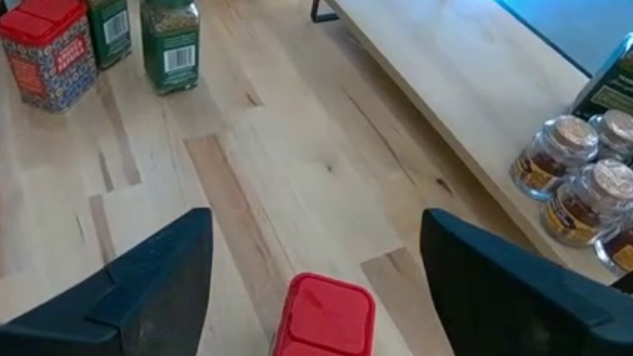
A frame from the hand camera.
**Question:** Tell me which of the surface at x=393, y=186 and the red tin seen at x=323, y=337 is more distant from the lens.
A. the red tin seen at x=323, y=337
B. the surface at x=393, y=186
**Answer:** B

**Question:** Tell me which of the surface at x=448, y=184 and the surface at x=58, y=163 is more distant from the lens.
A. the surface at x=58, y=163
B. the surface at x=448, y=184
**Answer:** B

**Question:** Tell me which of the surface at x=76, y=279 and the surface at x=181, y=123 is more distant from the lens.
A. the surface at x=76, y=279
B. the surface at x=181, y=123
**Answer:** B

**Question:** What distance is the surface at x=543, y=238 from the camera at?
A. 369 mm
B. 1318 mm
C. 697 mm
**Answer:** A

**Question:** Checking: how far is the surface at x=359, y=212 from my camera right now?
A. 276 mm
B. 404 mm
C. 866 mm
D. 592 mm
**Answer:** B

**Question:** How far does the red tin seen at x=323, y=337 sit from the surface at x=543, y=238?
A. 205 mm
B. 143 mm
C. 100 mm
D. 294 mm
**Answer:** A

